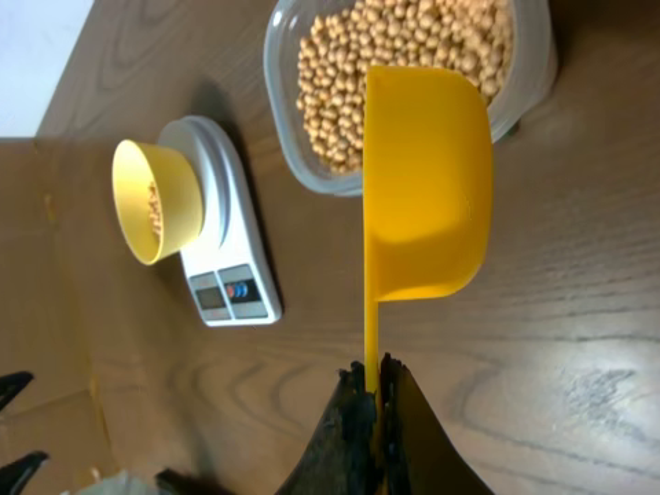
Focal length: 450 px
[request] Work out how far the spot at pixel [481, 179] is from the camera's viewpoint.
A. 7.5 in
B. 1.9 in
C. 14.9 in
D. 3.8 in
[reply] D. 3.8 in
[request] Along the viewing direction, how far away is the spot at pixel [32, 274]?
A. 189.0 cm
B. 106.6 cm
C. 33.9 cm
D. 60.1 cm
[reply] B. 106.6 cm
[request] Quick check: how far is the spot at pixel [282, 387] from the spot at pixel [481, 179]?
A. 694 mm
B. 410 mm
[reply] B. 410 mm
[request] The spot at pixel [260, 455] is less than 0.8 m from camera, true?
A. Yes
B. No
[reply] A. Yes
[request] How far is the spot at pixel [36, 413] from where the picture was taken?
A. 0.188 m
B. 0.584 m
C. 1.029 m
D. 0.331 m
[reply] C. 1.029 m
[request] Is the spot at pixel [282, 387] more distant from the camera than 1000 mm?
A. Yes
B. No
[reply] B. No
